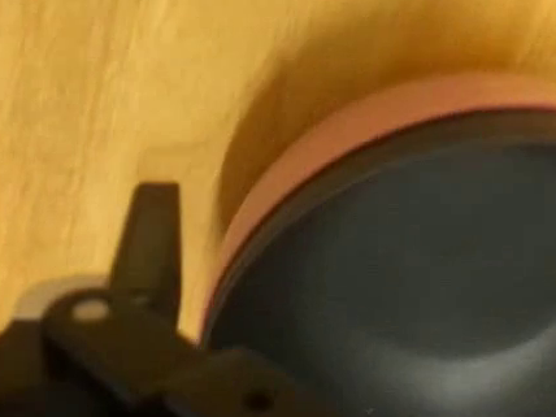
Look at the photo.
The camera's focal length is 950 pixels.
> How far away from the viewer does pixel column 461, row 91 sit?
roughly 27.7 cm
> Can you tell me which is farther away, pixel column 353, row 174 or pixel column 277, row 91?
pixel column 277, row 91
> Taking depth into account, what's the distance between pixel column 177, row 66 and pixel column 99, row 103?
roughly 2.9 cm
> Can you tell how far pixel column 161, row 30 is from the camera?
roughly 30.3 cm
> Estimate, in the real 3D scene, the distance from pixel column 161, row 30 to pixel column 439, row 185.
roughly 10.6 cm
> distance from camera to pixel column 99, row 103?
roughly 31.5 cm
